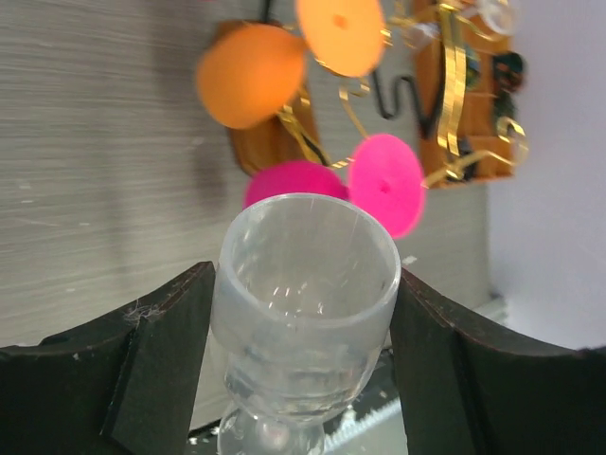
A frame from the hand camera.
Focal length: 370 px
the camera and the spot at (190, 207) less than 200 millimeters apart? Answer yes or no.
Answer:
no
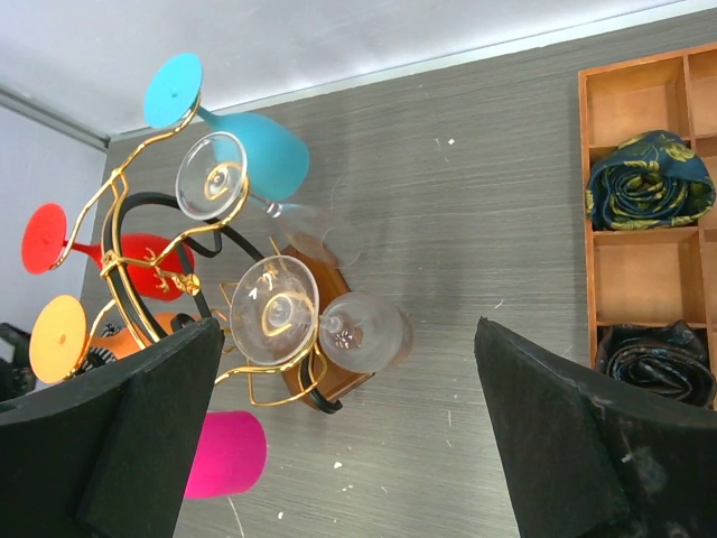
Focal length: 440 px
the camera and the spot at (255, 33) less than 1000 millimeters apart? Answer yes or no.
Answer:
yes
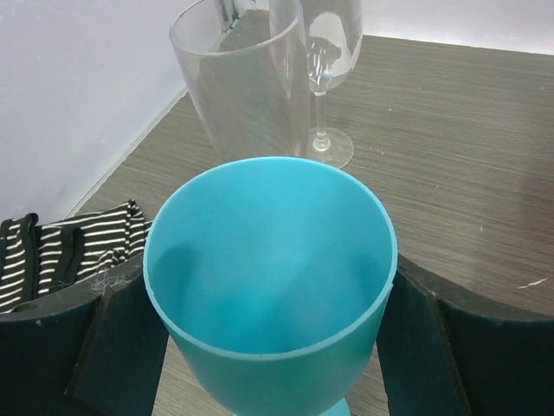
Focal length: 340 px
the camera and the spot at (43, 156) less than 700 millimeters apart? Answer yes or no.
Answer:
yes
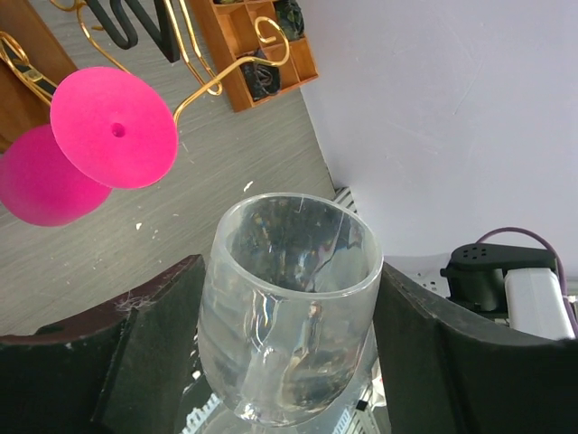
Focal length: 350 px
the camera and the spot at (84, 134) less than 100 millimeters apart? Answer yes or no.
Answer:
no
